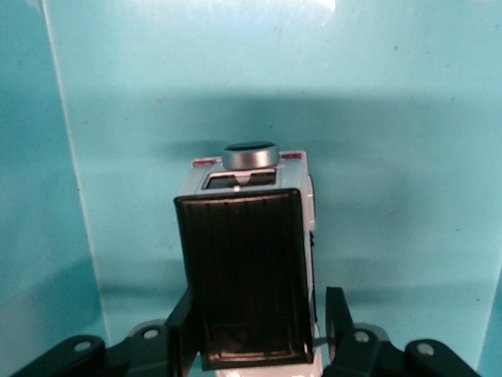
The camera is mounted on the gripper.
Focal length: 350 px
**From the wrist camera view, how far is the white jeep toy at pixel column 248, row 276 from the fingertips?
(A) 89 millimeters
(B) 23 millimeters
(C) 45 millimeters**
C

